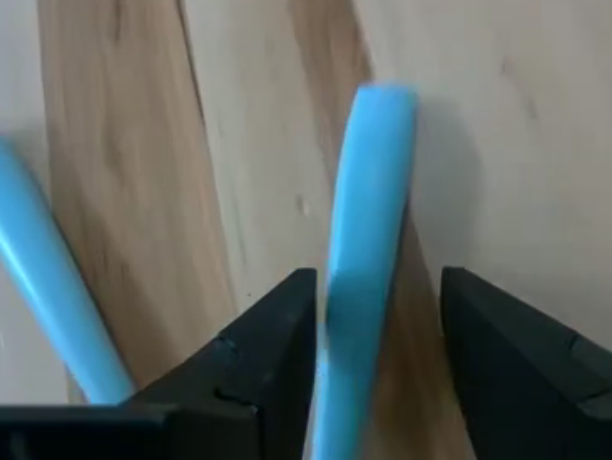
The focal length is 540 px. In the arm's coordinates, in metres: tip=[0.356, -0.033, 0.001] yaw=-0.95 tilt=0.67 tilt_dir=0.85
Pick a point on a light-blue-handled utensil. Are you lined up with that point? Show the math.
Light-blue-handled utensil: at (362, 256)
Where the gripper would land, going straight down: (386, 296)
Error right in the picture: about -0.005 m
Error up in the picture: about 0.008 m
Picture right, in the arm's axes = (cos(yaw), sin(yaw)) = (cos(-0.95), sin(-0.95)) = (0.582, -0.813)
Picture up, in the arm's axes = (-sin(yaw), cos(yaw)) = (0.813, 0.582)
Move = error right * picture right + error up * picture up = -0.005 * (0.582, -0.813) + 0.008 * (0.813, 0.582) = (0.004, 0.009) m
Target = tip + move = (0.356, -0.033) + (0.004, 0.009) = (0.360, -0.024) m
Distance to move = sqrt(0.004^2 + 0.009^2) = 0.010 m
Lined up (within 0.02 m)? 0.010 < 0.02, so yes
